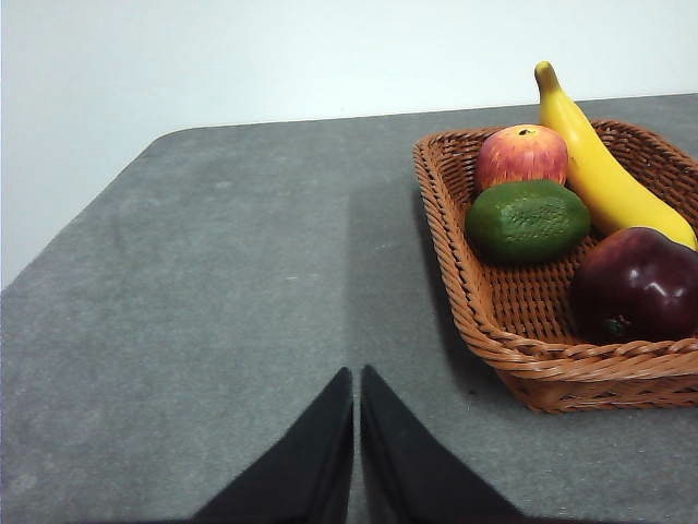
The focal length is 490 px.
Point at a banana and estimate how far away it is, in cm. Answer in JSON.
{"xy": [618, 202], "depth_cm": 34.3}
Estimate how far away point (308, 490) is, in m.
0.07
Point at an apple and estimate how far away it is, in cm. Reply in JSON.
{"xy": [525, 152], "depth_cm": 36.3}
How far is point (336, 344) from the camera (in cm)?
30.9
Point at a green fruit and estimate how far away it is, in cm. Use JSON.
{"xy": [529, 221], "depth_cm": 31.7}
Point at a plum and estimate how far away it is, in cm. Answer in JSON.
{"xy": [634, 288], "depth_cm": 24.4}
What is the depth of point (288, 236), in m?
0.43
